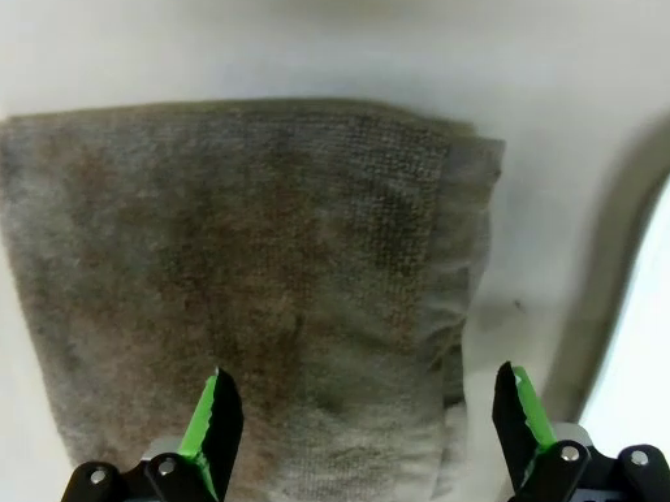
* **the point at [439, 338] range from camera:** 5.6 inches.
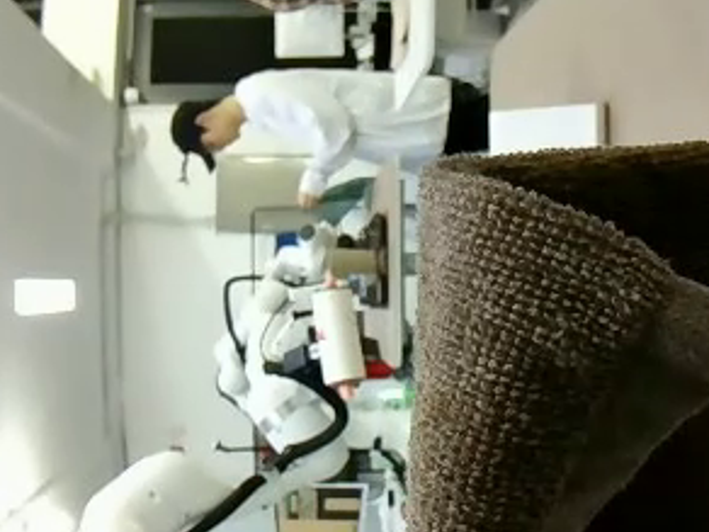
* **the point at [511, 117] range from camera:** 32.6 inches.
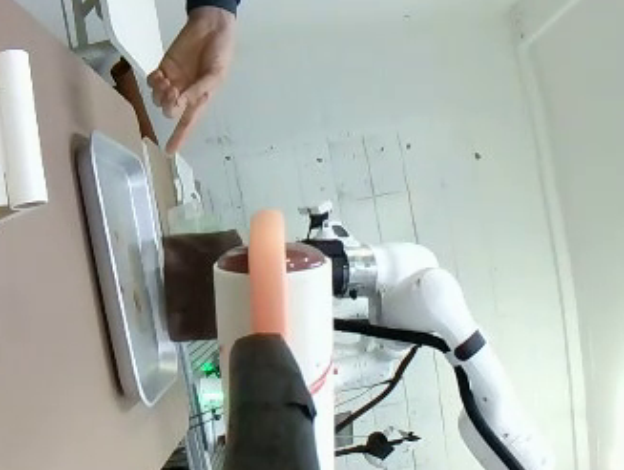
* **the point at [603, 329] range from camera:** 132.8 inches.
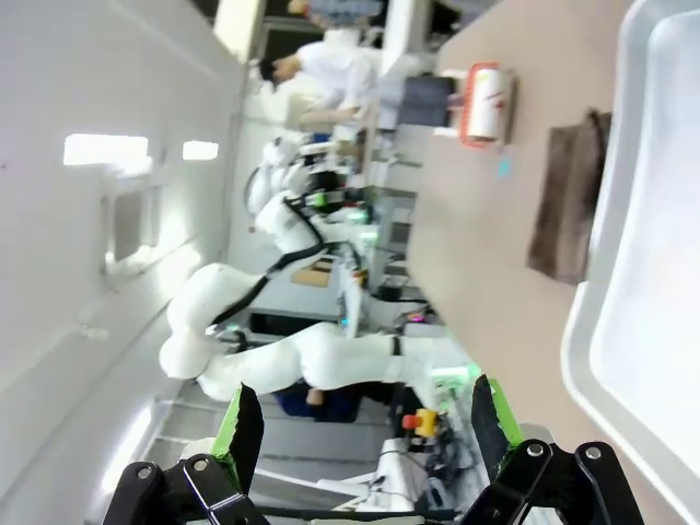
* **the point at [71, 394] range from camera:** 80.4 inches.
